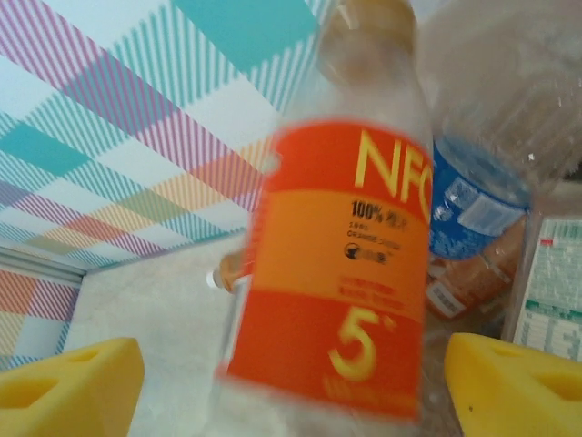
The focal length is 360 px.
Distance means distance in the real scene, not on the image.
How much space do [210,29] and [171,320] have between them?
506 millimetres

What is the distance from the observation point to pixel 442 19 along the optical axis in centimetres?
17.7

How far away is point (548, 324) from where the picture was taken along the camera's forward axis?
0.150 metres

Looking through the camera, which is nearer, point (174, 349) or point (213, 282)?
point (213, 282)

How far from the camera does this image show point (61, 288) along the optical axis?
900mm

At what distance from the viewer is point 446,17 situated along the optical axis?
17.6 cm

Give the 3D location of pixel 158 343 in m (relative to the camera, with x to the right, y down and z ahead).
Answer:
(-0.230, 0.223, 0.640)

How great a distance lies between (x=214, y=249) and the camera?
0.652 metres

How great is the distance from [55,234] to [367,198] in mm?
780

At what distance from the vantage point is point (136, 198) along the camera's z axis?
571 mm

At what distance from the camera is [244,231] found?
635mm

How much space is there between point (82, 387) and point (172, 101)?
1.168 feet

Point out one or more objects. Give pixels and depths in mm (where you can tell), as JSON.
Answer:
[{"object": "blue-labelled bottle", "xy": [473, 209]}, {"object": "orange-labelled bottle", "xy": [332, 264], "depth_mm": 96}]

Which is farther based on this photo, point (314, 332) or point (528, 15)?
point (528, 15)

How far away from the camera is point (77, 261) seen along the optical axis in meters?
0.858

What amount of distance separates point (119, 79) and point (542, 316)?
385 mm

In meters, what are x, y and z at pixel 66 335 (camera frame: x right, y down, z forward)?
(-0.515, 0.271, 0.828)

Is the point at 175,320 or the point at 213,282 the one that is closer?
the point at 213,282
